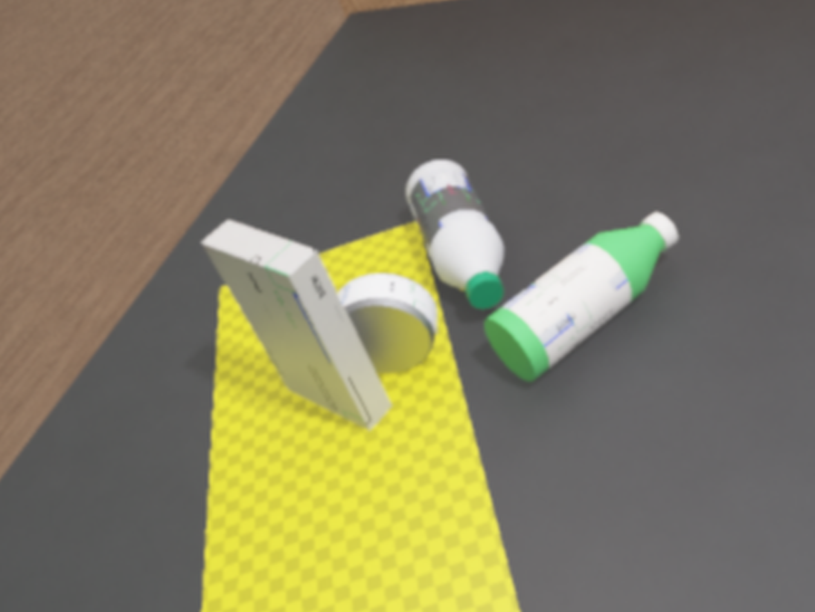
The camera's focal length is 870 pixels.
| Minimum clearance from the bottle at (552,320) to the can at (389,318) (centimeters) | 4.0 cm |
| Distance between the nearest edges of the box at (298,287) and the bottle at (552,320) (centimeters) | 9.1 cm |
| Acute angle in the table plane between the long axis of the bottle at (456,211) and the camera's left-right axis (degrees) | 77 deg |
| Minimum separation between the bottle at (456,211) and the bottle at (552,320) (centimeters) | 2.6 cm |
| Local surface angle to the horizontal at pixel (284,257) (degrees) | 1 deg |
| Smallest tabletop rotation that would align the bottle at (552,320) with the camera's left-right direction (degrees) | 35 deg |
